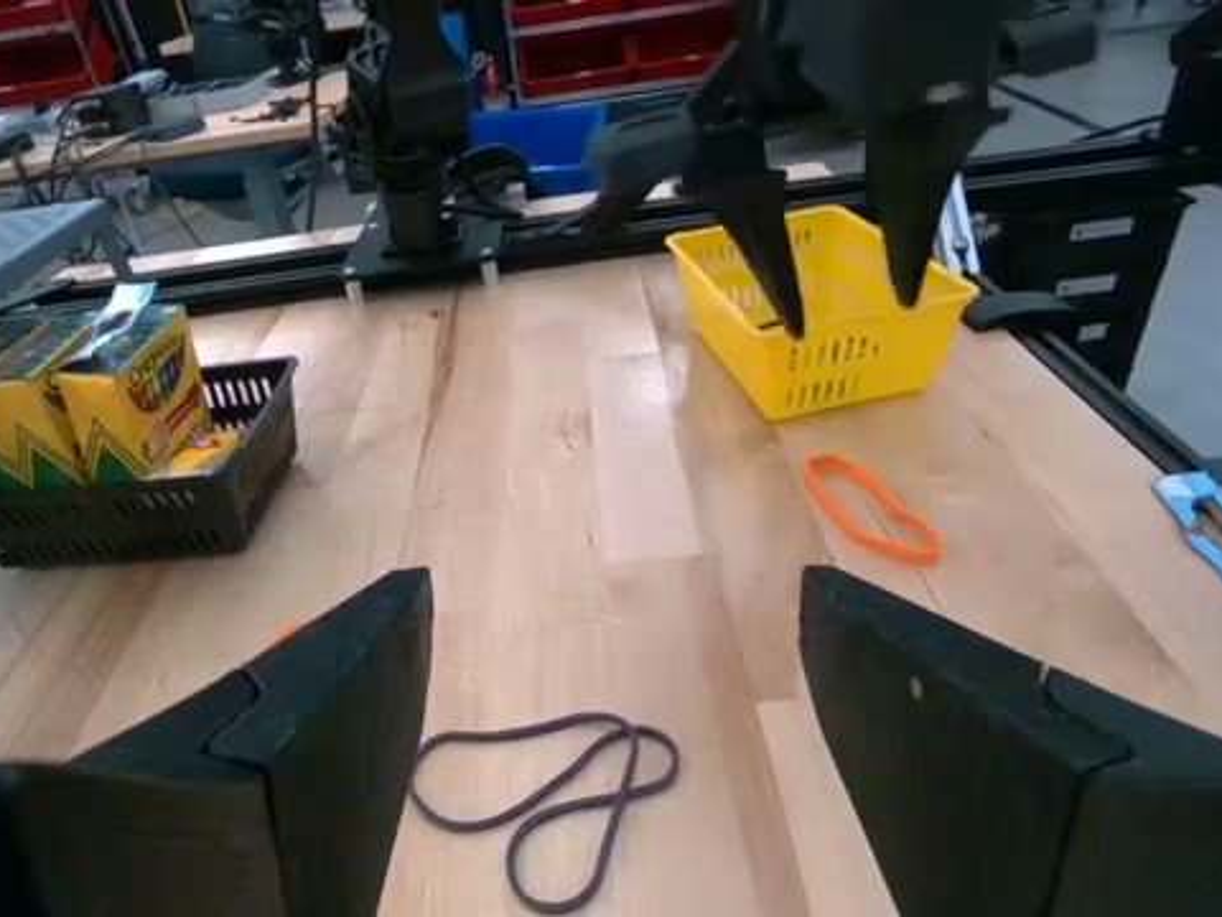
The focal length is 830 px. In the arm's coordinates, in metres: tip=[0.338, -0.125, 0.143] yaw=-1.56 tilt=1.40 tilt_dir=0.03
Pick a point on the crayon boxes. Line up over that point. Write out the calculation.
Crayon boxes: at (82, 388)
Going straight down, the gripper lands: below the image
Offset right in the image ≈ -0.214 m
Offset up in the image ≈ 0.228 m
Image right, in the arm's axes = (cos(yaw), sin(yaw)) = (cos(-1.56), sin(-1.56)) = (0.011, -1.000)
Image up, in the arm's axes = (-sin(yaw), cos(yaw)) = (1.000, 0.011)
Move = offset right × image right + offset up × image up = -0.214 × (0.011, -1.000) + 0.228 × (1.000, 0.011) = (0.226, 0.217) m
Goal = tip + move = (0.338, -0.125) + (0.226, 0.217) = (0.564, 0.092) m
Length of the move = √(0.226² + 0.217²) = 0.313 m
Lined up before the move (within 0.02 m)? 0.313 ≥ 0.02, so no
